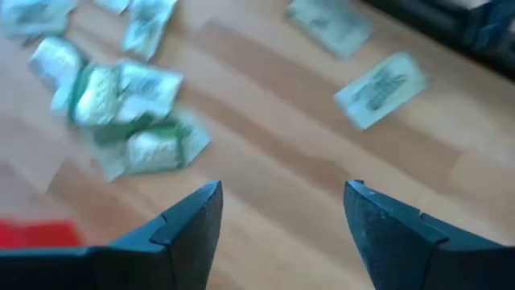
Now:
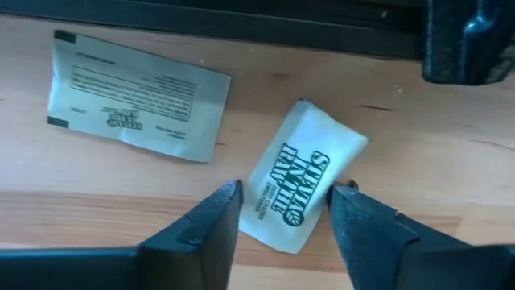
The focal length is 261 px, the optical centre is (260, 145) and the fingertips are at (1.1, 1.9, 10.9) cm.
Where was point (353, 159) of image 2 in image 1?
[413, 95]
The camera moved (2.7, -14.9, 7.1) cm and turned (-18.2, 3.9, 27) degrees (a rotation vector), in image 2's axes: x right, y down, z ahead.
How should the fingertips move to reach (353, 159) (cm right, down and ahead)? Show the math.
Match in image 1: (413, 95)
Lens distortion: small
Without the rotation = (413, 95) rotated by (18.2, -3.9, -27) degrees = (349, -66)
Disparity in y = -66 - 159 = -225 px
Pixels from centre = -66 - 145 = -211 px
Depth = (focal length * move down - pixels from centre * move ahead) / disparity = (261 * (-14.9) - (-211) * 7.1) / (-225) = (-3888.9 - (-1498.1)) / (-225) = -2390.8 / (-225) = 10.6 cm
Right of the camera = (x - centre x) * depth / focal length = (353 - 260) * 10.6 / 261 = 3.8 cm
Down from the camera = (y - centre y) * depth / focal length = (159 - 145) * 10.6 / 261 = 0.6 cm
From the fingertips = (right, down, depth) - fingertips = (3.8, 0.6, 10.6) - (1.1, 1.9, 10.9) = (2.7, -1.3, -0.3) cm
Would closing now pinch that exact spot? maybe
